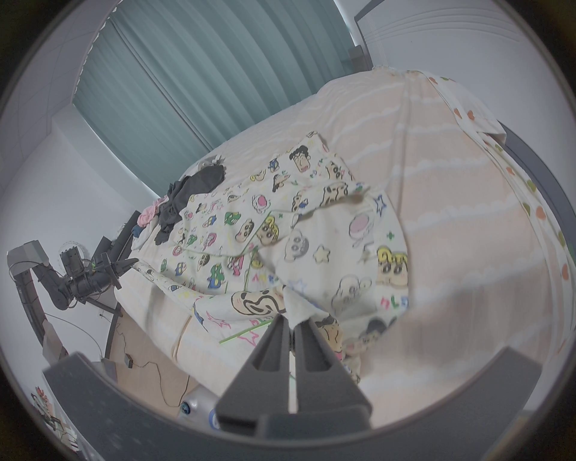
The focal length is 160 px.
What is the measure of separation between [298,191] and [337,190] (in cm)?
9.0

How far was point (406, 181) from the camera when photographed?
171 millimetres

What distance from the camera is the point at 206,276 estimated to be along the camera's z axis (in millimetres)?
263

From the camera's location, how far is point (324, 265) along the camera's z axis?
0.569 ft

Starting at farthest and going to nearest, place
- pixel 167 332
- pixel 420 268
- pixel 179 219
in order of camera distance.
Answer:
pixel 179 219 > pixel 167 332 > pixel 420 268

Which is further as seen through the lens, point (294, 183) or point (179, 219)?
point (179, 219)

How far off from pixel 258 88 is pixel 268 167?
1.323m

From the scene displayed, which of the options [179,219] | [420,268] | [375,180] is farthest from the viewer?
[179,219]

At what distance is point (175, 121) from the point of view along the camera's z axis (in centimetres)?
124.8

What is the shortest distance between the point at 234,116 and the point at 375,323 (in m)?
1.780

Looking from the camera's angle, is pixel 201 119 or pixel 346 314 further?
pixel 201 119

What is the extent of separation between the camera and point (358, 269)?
156mm

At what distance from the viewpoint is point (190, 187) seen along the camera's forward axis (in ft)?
1.915

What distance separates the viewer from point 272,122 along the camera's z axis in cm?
84.3

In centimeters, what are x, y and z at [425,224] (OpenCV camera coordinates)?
(15.6, -0.7, 13.9)

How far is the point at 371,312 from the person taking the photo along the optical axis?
0.121 m

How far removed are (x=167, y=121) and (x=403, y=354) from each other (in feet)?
7.483

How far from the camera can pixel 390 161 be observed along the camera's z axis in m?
0.191

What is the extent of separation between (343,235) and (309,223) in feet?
0.170

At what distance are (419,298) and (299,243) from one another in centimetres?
15.5

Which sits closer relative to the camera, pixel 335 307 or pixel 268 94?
pixel 335 307

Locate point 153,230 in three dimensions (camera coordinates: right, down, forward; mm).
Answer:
(-816, 2, 761)

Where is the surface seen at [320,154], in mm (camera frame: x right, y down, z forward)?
(65, -151, 286)
